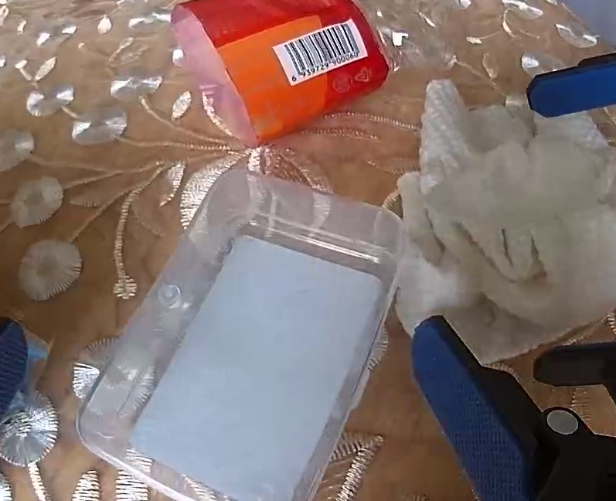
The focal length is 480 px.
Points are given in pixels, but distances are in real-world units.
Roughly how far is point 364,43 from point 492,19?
104 mm

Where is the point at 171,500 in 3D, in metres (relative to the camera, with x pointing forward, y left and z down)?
(0.105, 0.031, 0.064)

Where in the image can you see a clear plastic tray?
(253, 350)

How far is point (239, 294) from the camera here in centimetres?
13.5

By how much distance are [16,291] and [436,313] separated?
128mm

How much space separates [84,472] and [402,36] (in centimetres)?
20.6

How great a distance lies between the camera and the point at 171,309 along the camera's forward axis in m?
0.132

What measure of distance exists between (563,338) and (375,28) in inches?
6.04

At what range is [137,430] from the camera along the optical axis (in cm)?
11.4

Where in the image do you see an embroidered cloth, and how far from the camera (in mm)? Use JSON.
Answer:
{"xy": [90, 49], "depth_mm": 202}

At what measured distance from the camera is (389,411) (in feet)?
0.386

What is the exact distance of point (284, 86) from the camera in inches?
5.54

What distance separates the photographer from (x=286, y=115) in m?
0.145

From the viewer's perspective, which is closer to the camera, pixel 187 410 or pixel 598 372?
pixel 598 372

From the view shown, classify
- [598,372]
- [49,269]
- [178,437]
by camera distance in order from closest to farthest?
[598,372]
[178,437]
[49,269]

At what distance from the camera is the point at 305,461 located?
0.111 metres

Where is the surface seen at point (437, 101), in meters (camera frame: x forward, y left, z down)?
(0.150, -0.044, -0.048)

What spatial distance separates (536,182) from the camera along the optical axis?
0.111 meters

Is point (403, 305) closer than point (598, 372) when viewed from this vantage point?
No

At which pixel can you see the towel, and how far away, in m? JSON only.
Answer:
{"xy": [523, 234], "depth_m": 0.108}

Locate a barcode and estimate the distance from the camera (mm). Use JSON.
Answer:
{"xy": [284, 56], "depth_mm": 139}
